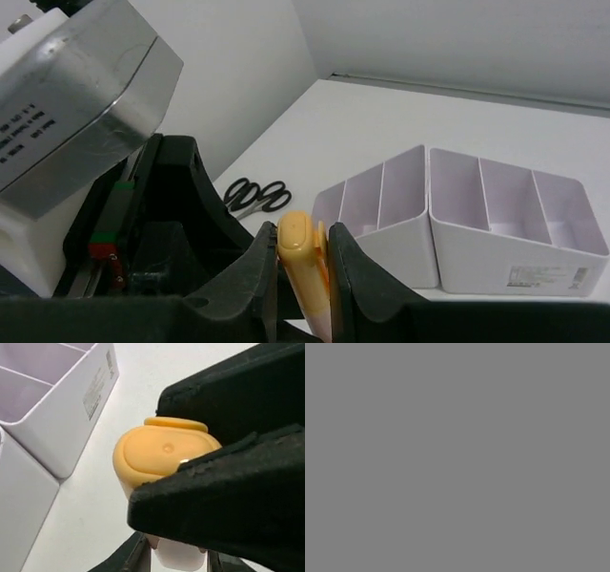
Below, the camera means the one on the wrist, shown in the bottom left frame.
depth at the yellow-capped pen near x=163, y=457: 7.4 centimetres.
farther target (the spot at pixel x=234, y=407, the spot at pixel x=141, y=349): The spot at pixel x=141, y=349.
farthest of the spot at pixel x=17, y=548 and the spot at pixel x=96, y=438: The spot at pixel x=96, y=438.
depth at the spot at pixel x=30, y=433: 28.2 centimetres.
